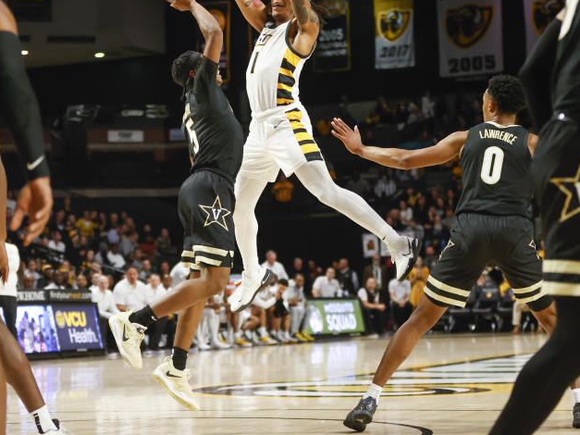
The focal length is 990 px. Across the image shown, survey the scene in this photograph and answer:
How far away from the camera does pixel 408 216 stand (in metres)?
25.1

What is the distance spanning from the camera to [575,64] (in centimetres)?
311

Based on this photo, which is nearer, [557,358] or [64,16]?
[557,358]

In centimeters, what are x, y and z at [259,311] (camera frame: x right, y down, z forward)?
(-59, 180, 1902)

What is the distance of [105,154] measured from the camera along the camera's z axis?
30455mm

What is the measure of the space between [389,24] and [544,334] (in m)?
10.5

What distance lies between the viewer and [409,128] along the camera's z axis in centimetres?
2831

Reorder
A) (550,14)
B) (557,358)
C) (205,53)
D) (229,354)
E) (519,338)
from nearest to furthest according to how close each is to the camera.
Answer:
(557,358) → (205,53) → (229,354) → (519,338) → (550,14)

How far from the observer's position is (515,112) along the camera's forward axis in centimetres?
593

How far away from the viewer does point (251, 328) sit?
1895cm

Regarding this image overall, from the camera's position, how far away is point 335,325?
21181mm

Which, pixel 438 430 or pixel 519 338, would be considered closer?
pixel 438 430

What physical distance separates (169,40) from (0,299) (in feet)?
73.7

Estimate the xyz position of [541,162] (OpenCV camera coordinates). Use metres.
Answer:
(0.80, -0.17, 3.16)

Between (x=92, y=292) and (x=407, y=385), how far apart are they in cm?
861

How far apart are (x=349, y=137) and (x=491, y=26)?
2018cm

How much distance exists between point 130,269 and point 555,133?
1384 centimetres

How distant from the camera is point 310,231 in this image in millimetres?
27631

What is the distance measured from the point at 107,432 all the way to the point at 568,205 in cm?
361

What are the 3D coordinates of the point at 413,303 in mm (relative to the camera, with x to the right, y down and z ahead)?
(2750, 1915, 22272)

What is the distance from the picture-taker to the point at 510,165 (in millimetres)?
5859

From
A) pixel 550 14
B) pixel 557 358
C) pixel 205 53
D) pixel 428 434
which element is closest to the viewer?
pixel 557 358
